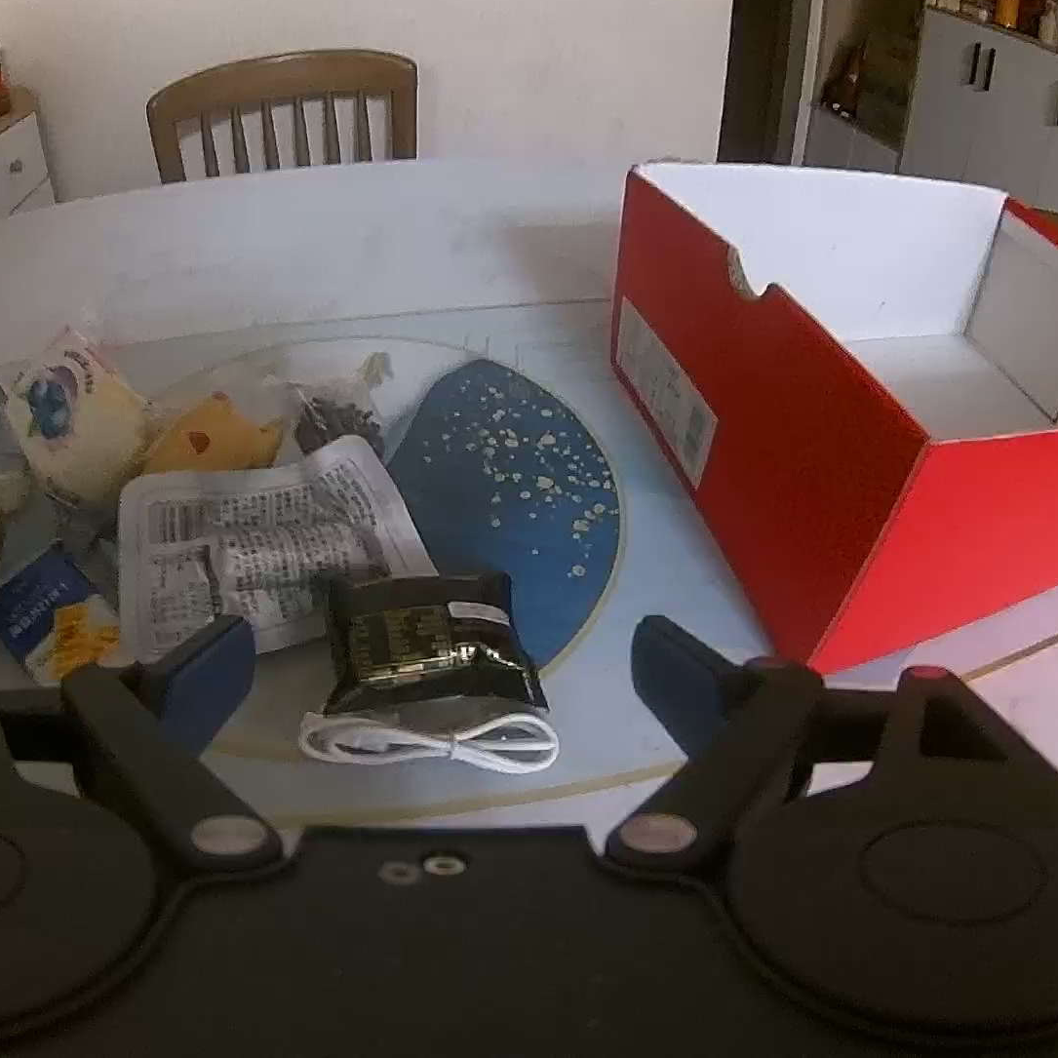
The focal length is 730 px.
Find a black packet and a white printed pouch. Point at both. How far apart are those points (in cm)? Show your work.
Black packet: pixel (433, 639), depth ≈ 21.4 cm
White printed pouch: pixel (266, 530), depth ≈ 23.9 cm
Difference in the image plane ≈ 6.4 cm
Depth difference = 23.9 − 21.4 = 2.5 cm
Straight-line distance = √(difference in the image plane² + depth difference²) = √(6.4² + 2.5²) = 6.9 cm
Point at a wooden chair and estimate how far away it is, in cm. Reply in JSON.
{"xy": [282, 113], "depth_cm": 114.1}
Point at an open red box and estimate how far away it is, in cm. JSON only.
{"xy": [803, 454], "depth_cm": 21.3}
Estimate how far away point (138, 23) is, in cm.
101.1
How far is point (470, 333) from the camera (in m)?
0.403
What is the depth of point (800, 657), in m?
0.222
